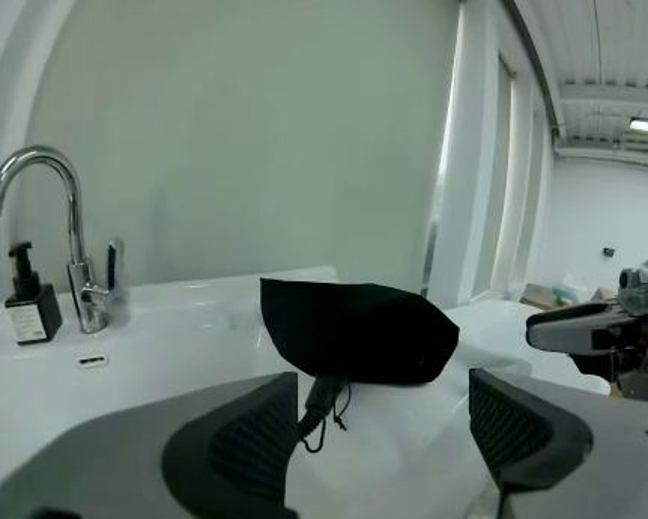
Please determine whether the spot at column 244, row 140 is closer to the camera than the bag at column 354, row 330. no
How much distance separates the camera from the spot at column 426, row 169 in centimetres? 96.2 centimetres
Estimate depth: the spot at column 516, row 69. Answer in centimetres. 131.0 centimetres
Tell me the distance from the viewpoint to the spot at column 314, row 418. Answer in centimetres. 20.7 centimetres
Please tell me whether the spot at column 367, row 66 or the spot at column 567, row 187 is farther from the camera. the spot at column 567, row 187
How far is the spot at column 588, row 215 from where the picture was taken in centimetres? 199.8 centimetres
